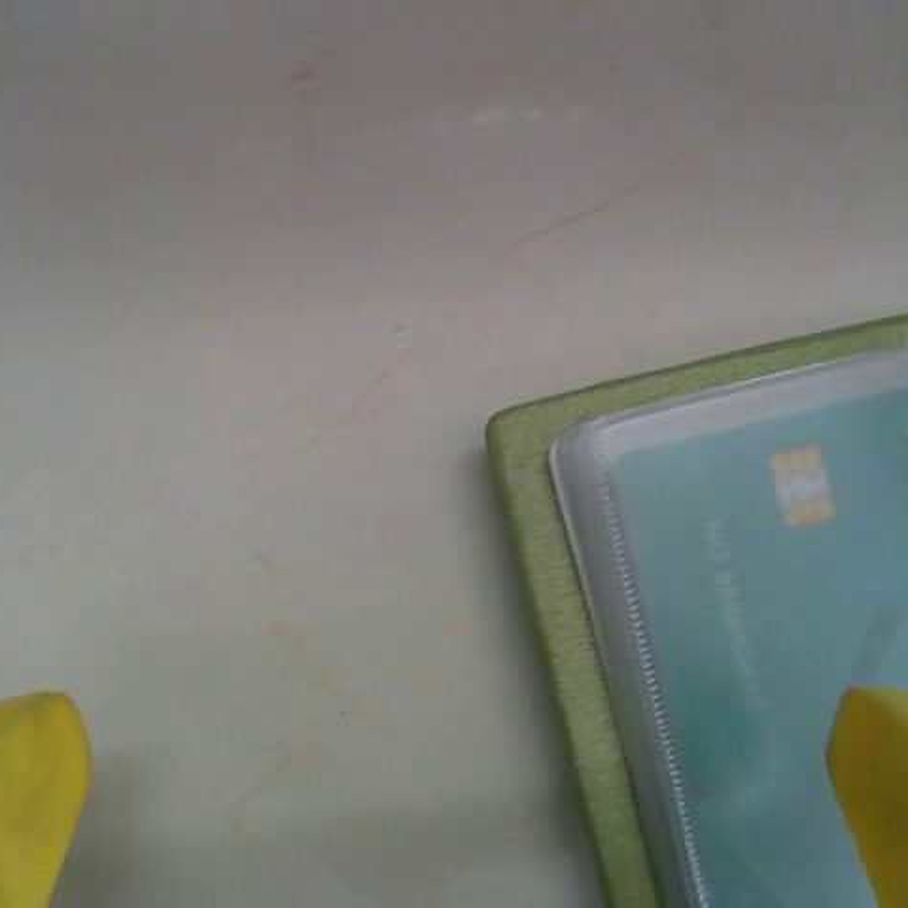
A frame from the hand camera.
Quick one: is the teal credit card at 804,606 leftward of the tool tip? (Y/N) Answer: N
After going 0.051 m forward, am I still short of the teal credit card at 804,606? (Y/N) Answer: N
